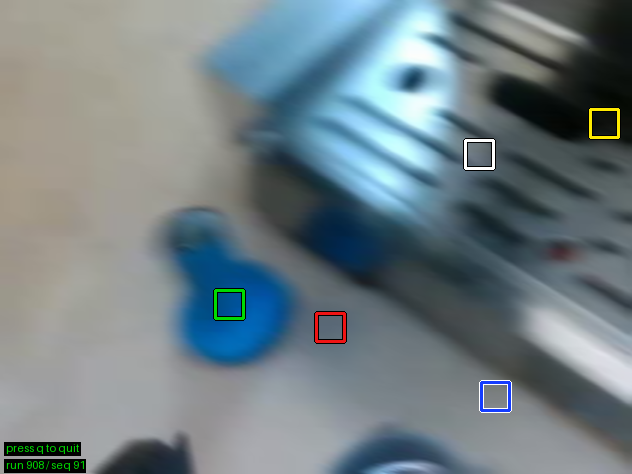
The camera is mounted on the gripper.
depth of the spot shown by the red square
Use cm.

roughly 40.7 centimeters

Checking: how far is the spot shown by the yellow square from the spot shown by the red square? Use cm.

roughly 14.6 centimeters

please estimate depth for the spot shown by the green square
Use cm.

roughly 37.7 centimeters

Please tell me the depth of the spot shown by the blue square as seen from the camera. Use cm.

roughly 36.7 centimeters

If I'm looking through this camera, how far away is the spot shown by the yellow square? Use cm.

roughly 36.8 centimeters

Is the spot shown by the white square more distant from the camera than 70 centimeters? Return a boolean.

false

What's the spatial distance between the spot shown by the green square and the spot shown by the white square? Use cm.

roughly 12.0 centimeters

